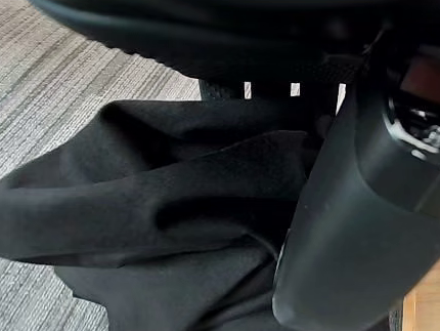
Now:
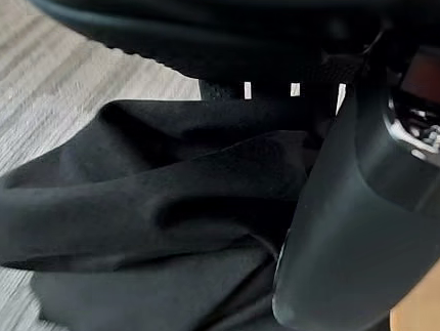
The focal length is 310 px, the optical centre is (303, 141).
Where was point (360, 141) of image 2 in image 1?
on the gripper
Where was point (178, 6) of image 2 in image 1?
on the gripper
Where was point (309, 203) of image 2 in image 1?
on the gripper
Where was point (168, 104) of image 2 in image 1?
on the gripper
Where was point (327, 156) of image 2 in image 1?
on the gripper
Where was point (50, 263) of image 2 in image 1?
on the gripper
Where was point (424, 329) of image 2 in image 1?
out of view
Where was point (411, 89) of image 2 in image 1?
on the gripper
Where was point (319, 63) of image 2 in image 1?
on the gripper
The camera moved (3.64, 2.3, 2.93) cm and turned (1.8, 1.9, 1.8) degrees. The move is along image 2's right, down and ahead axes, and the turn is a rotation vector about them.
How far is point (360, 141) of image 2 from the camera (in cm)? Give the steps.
In image 1: it moves with the camera, so can't triangulate
Estimated depth ≈ 6.1 cm
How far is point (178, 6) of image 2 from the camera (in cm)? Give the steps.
In image 1: it moves with the camera, so can't triangulate
Estimated depth ≈ 5.1 cm
